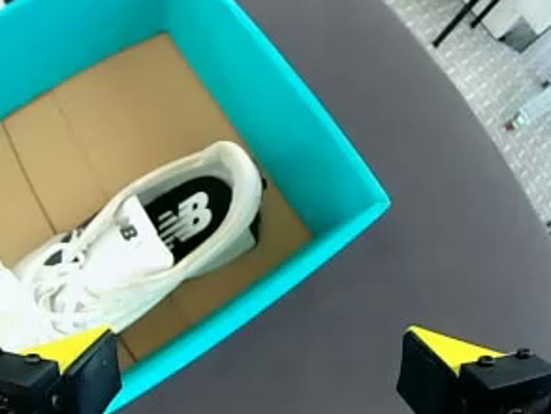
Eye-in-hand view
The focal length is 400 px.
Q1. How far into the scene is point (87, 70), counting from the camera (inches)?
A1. 14.7 inches

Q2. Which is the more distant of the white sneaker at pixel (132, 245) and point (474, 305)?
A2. point (474, 305)

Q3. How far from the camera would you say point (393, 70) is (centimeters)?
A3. 48.7 centimeters

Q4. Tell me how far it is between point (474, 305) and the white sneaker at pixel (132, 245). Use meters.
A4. 0.390 meters

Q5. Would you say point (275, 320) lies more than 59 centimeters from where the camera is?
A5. no

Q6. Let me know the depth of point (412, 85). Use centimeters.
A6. 48.7 centimeters

